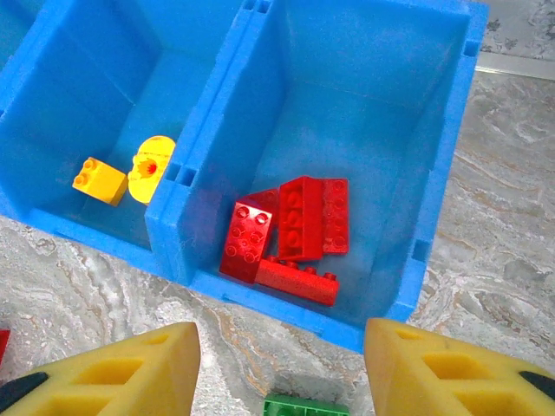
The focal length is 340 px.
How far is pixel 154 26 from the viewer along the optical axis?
334 millimetres

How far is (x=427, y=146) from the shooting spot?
9.21 inches

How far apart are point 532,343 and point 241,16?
0.332 metres

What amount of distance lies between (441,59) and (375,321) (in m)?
0.256

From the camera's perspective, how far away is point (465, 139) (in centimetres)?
31.3

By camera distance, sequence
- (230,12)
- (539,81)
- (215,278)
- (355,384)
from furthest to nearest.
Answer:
(539,81), (230,12), (355,384), (215,278)

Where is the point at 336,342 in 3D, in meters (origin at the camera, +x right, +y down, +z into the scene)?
(0.039, 0.091, 0.229)

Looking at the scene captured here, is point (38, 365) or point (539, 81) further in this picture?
point (539, 81)

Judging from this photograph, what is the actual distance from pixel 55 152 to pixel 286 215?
0.655ft

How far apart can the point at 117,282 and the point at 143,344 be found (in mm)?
267

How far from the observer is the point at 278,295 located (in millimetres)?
253

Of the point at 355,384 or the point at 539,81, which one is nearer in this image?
the point at 355,384

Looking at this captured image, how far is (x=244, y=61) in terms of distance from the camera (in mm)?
227

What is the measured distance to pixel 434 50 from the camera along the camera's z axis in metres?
0.269

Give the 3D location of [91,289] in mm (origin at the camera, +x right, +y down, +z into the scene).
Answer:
(-174, 75, 313)

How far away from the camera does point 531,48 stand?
334 mm

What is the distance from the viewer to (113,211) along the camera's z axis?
0.326 meters
